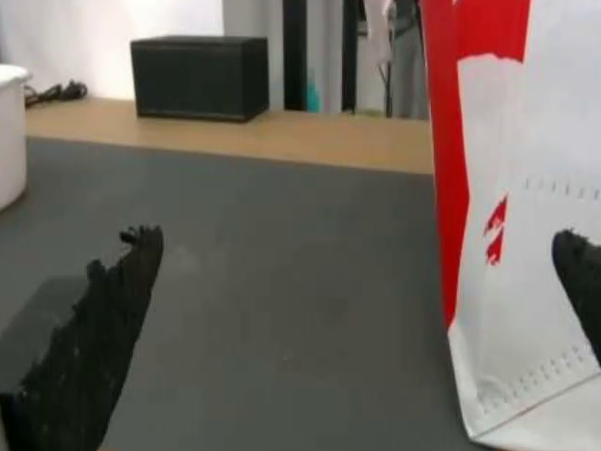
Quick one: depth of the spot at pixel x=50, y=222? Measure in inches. 17.7 in
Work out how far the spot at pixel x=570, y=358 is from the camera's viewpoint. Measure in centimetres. 19.3 cm
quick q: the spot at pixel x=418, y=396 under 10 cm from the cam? No
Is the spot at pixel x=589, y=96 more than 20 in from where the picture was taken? No
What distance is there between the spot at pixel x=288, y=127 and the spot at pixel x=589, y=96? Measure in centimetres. 58.3 cm
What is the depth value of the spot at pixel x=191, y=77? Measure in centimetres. 77.0 cm
